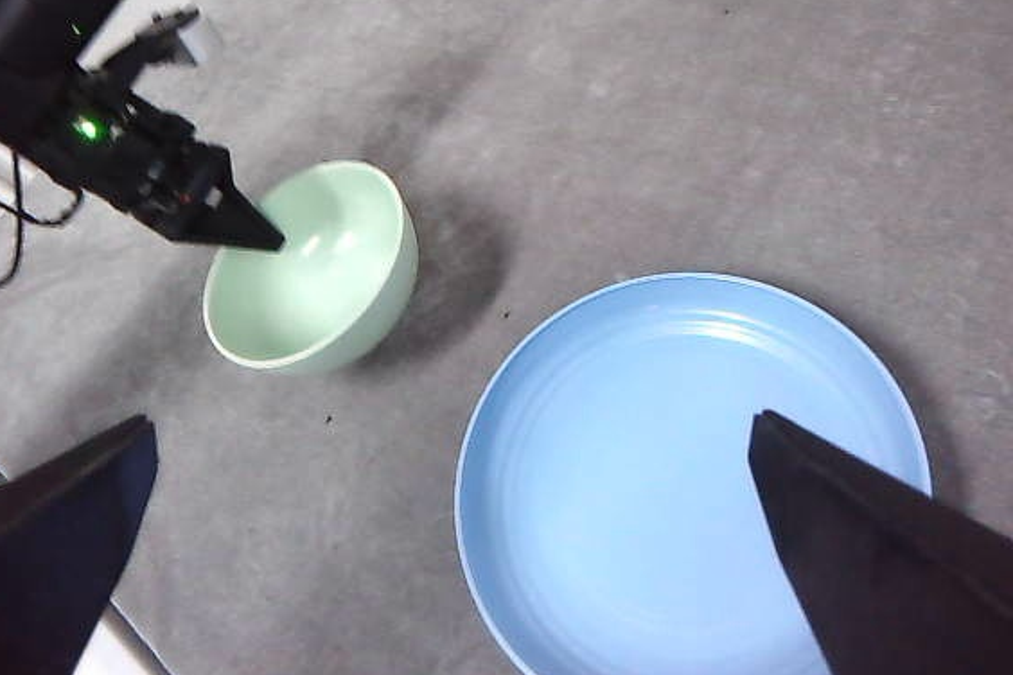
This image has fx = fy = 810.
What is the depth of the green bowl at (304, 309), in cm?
46.4
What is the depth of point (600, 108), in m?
0.523
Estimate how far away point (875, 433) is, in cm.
33.8
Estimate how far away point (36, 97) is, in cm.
38.9
